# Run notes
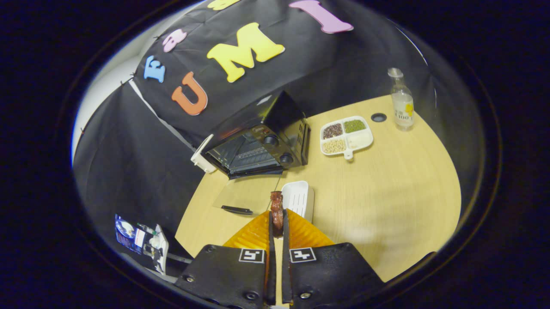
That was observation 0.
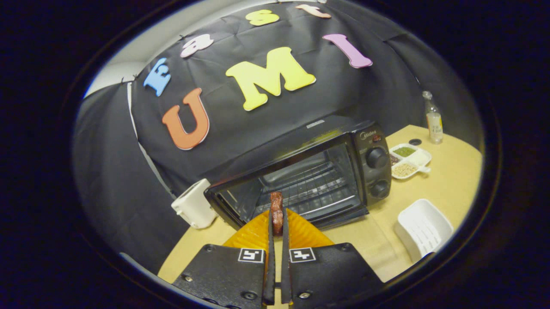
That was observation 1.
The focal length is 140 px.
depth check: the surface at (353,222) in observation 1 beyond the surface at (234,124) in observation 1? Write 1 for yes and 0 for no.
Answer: 0
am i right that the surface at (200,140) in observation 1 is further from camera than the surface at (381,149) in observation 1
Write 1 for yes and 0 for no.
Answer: 1
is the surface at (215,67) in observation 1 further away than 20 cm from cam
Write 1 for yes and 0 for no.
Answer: 1
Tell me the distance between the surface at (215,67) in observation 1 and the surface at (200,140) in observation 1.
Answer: 43.9 cm
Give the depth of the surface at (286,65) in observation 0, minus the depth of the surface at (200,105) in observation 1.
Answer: -8.7 cm
